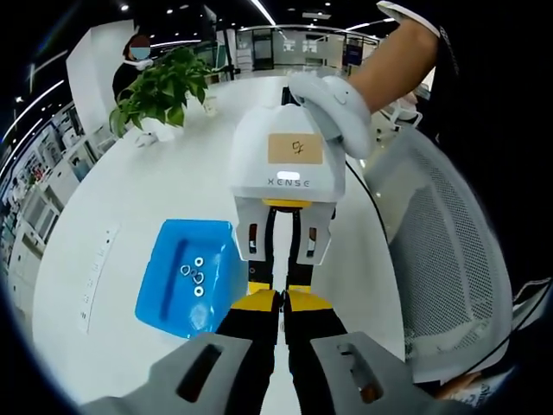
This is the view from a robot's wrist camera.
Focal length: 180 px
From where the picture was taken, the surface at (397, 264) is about 272 mm away.
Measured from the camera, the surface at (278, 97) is 825 mm away.
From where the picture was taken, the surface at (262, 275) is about 158 mm away.
